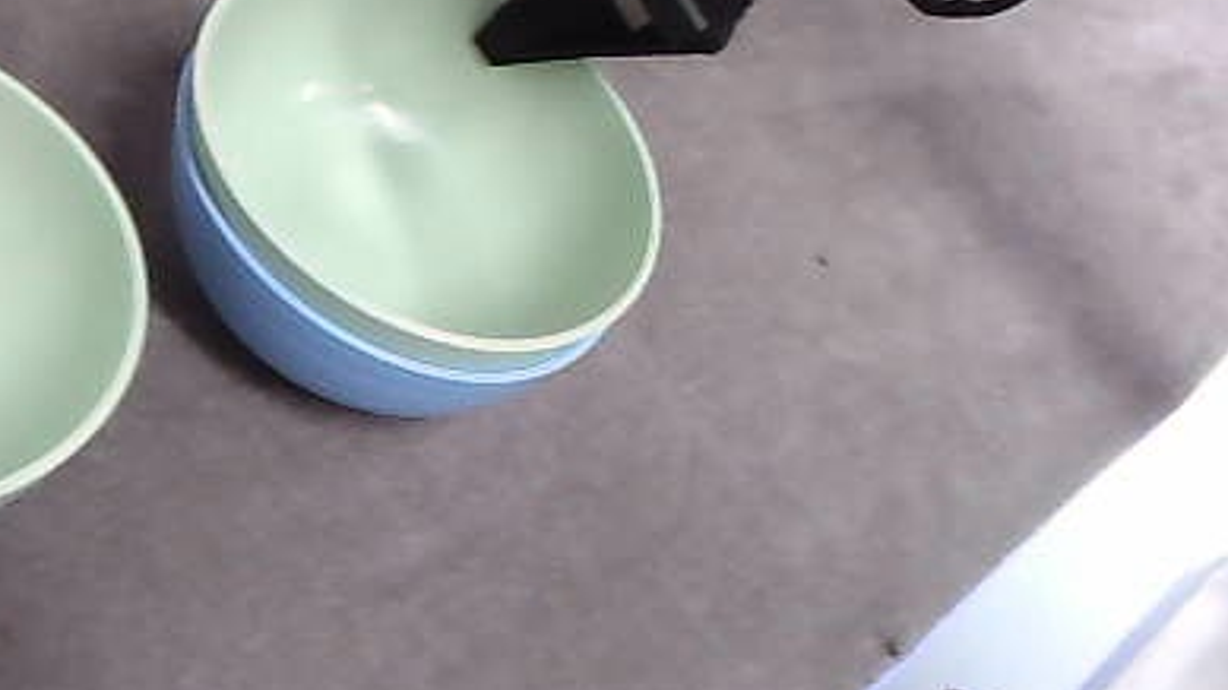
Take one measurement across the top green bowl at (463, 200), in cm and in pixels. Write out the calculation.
Real size ≈ 13.9 cm
Opposite edges: (212, 8), (638, 292)
Size in pixels = √((638 − 212)² + (292 − 8)²) = 512 px
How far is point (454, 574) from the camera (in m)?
0.410
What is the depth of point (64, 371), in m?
0.346
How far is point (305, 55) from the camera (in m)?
0.433
